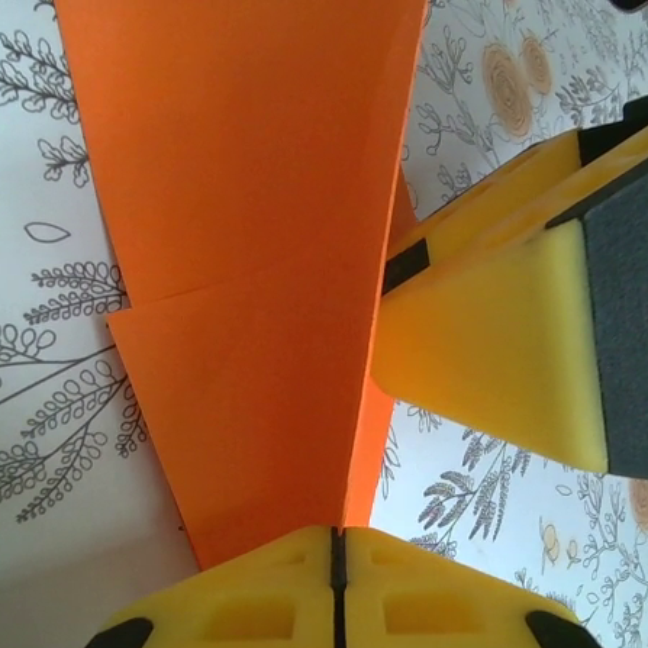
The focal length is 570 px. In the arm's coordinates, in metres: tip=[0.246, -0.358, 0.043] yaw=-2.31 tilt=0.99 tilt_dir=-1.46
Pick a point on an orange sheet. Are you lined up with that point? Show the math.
Orange sheet: at (244, 119)
Spot straight below the gripper: (239, 541)
Error right in the image: about -0.018 m
Error up in the image: about 0.076 m
Image right, in the arm's axes = (cos(yaw), sin(yaw)) = (cos(-2.31), sin(-2.31)) = (-0.674, -0.739)
Image up, in the arm's axes = (-sin(yaw), cos(yaw)) = (0.739, -0.674)
Move = error right * image right + error up * image up = -0.018 * (-0.674, -0.739) + 0.076 * (0.739, -0.674) = (0.068, -0.038) m
Goal = tip + move = (0.246, -0.358) + (0.068, -0.038) = (0.314, -0.396) m
Length of the move = sqrt(0.068^2 + (-0.038)^2) = 0.078 m
Lined up (within 0.02 m)? 0.078 >= 0.02, so no
